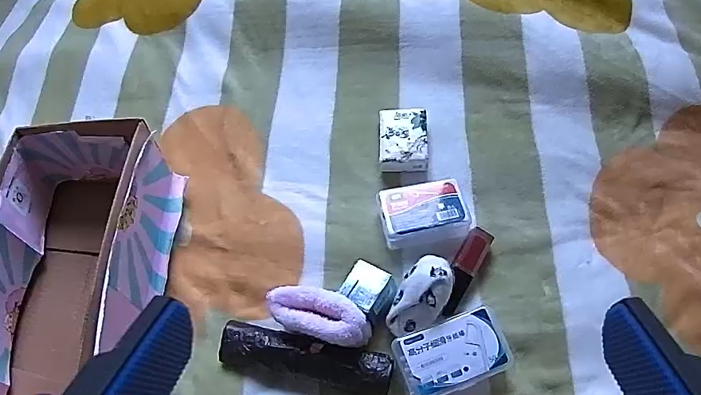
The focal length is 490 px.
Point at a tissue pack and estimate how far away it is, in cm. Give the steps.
Location: (404, 139)
Edges: (379, 140), (428, 140)
Size in pixels = 428 - 379 = 49 px
Actual size ≈ 4.9 cm
Depth = focal length * actual size / size in pixels = 490 * 4.9 / 49 = 49.0 cm
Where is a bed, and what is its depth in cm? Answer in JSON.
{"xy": [554, 115], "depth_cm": 50.3}
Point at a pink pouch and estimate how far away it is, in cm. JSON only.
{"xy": [319, 316], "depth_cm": 37.3}
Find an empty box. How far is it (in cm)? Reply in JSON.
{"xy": [64, 258], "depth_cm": 42.1}
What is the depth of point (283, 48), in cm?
55.9
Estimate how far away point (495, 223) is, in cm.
45.5
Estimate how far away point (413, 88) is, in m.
0.531
